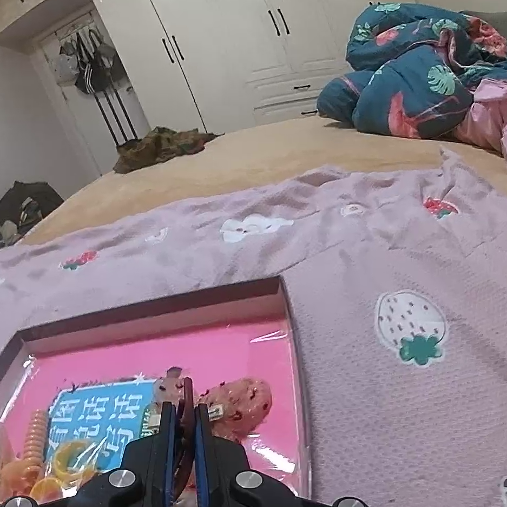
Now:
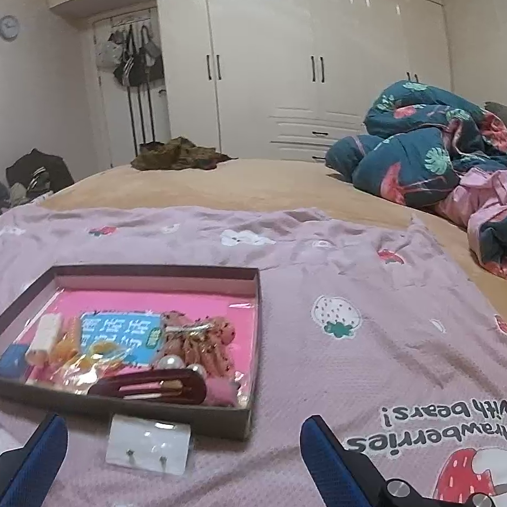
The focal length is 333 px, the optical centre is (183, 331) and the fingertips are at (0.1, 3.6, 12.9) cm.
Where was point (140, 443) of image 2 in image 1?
out of view
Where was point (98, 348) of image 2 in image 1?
[63, 457]
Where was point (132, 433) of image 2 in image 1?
out of view
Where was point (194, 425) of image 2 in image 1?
out of view
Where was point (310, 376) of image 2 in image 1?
[395, 447]
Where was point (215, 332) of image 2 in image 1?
[234, 396]
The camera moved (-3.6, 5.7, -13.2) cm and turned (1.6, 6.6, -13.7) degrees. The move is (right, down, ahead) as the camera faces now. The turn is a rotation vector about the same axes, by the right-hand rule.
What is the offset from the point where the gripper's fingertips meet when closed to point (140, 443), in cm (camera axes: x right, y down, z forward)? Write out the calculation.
Match in image 1: out of view, so can't triangulate
Estimated depth ≈ 24.6 cm
Right of the camera ≈ -3.3 cm
Down from the camera ≈ 8.7 cm
From the fingertips = (right, down, depth) − fingertips = (-3.3, 8.7, 24.6) − (0.1, 3.6, 12.9) = (-3.4, 5.1, 11.7) cm
Between the fingers? no
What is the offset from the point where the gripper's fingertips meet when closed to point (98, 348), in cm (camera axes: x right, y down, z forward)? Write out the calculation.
Match in image 1: (63, 457)
Lens distortion: noticeable, but triangulation still works here
Without the rotation = (63, 457) rotated by (-1.6, -6.6, 13.7) degrees = (-14, 436)
Disparity in x = -14 − 98 = -112 px
Pixels from centre = -14 − 183 = -197 px
Depth = (focal length × move right − pixels from centre × move ahead) ÷ disparity = (333 × (-3.6) − (-197) × (-13.2)) ÷ (-112) = (-1198.8 − 2600.4) ÷ (-112) = -3799.2 ÷ (-112) = 33.9 cm
Right of the camera ≈ -8.9 cm
Down from the camera ≈ 1.7 cm
From the fingertips = (right, down, depth) − fingertips = (-8.9, 1.7, 33.9) − (0.1, 3.6, 12.9) = (-9.0, -1.9, 21.0) cm
Between the fingers? no
